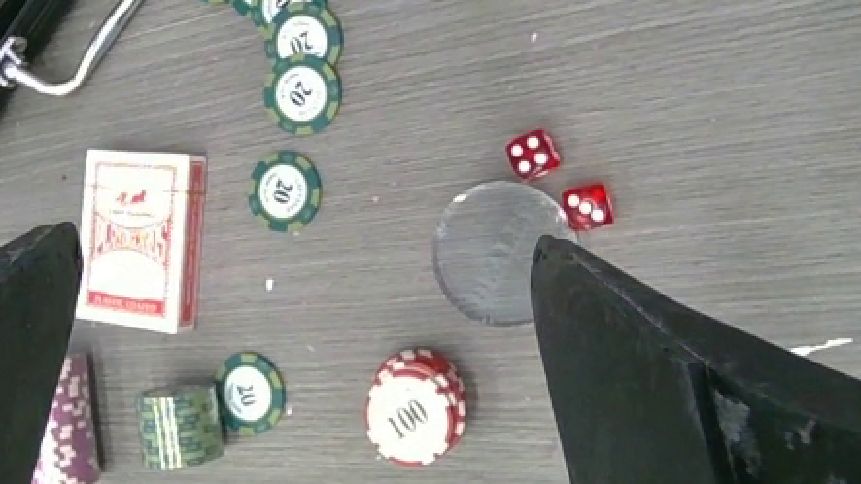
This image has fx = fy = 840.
Moving straight along its axis, the tool tip reaches the level of the purple chip roll after 7.1 cm.
The gap from the gripper tips to the case handle is around 36.1 cm.
The approach-axis offset between the TCP and the red die located at (531, 152) is 14.4 cm.
For alignment with the red die located at (531, 152), the direction of travel is right.
The off-center distance of the purple chip roll from the gripper centerline is 12.5 cm left.
